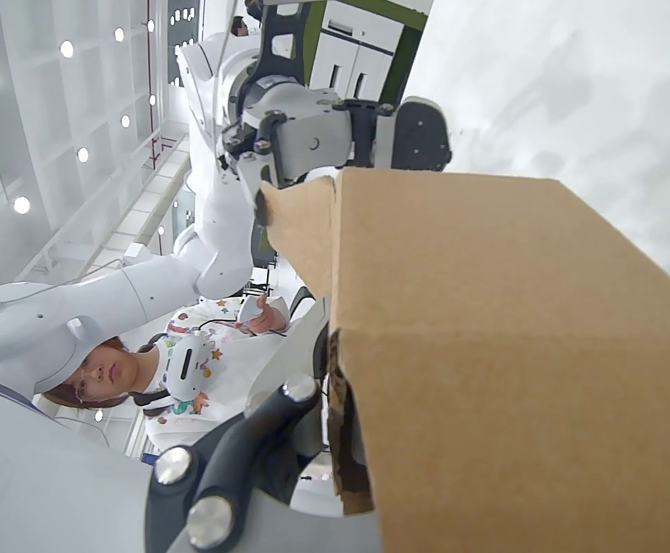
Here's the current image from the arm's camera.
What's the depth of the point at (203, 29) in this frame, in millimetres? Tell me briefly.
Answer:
The distance from the camera to the point at (203, 29) is 5810 millimetres.
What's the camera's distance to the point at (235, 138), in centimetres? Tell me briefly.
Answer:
The distance from the camera to the point at (235, 138) is 22.4 centimetres.
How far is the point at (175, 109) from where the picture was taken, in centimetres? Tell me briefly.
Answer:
The point at (175, 109) lies at roughly 641.4 centimetres from the camera.
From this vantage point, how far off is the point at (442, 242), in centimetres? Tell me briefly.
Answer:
From the lens, the point at (442, 242) is about 8.5 centimetres away.
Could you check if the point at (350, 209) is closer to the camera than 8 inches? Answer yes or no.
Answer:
Yes
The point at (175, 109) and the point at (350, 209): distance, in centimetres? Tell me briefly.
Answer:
The distance separating the point at (175, 109) and the point at (350, 209) is roughly 770.7 centimetres.
